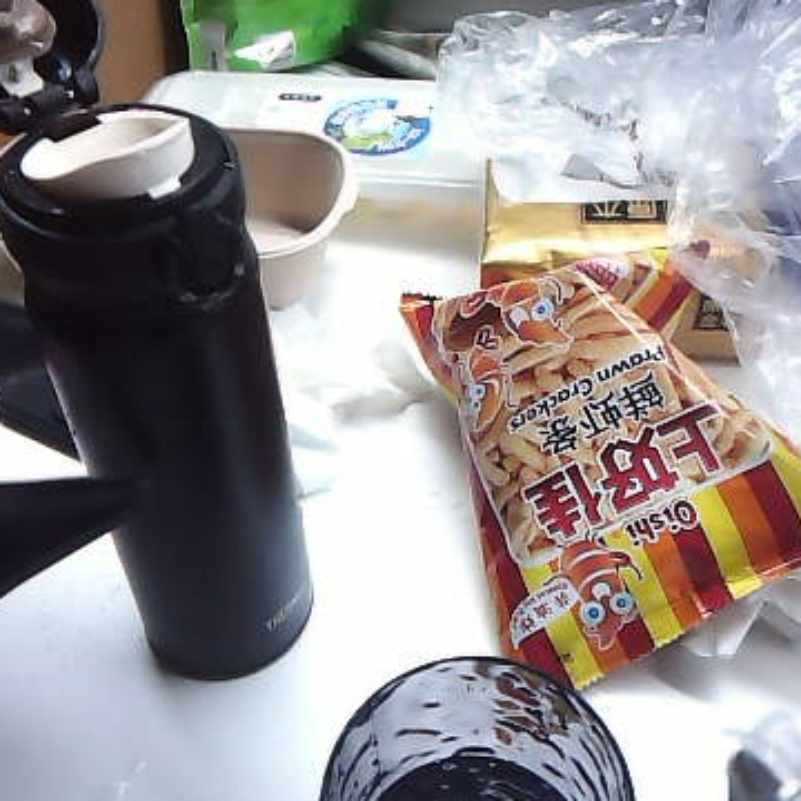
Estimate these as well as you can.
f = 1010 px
### In the approach direction, what's the distance between the fingertips and the round flip lid at [12, 99]? Use cm.
Approx. 20.5 centimeters.

### The round flip lid at [12, 99] sits on which side of the fingers, left or right?
Left.

